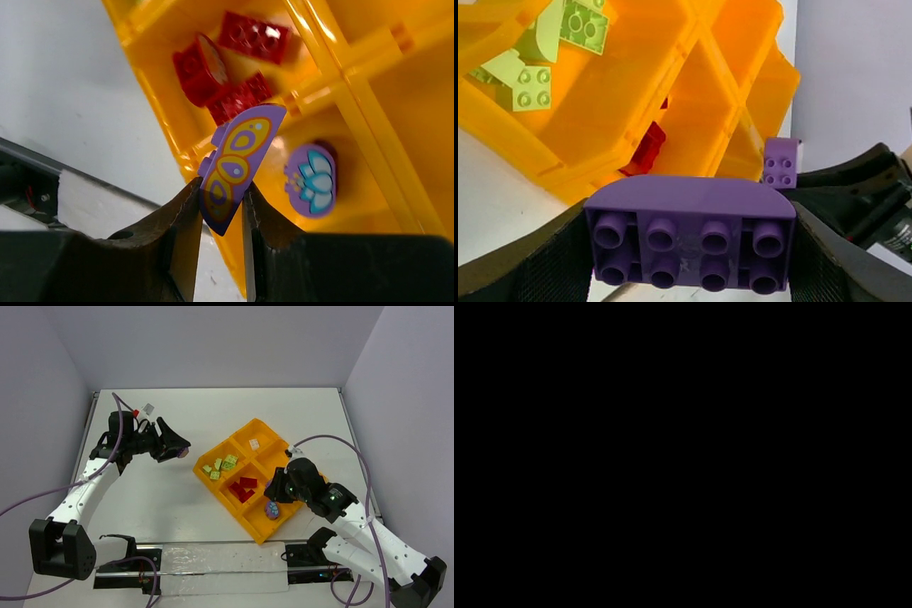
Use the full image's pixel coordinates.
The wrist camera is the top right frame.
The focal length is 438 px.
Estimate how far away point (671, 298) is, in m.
0.56
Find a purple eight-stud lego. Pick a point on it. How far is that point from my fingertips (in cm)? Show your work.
Where the fingertips would meet: at (691, 206), depth: about 14.9 cm
Purple eight-stud lego: at (690, 235), depth: about 12.8 cm
Ahead = object depth - fingertip depth = 12.8 - 14.9 = -2.1 cm
Right of the fingertips: about 0.1 cm
Down from the fingertips: about 0.6 cm
Total distance = sqrt(ahead^2 + right^2 + down^2) = sqrt((-2.1)^2 + 0.1^2 + 0.6^2) = 2.2 cm
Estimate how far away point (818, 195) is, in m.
0.40
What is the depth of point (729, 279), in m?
0.13
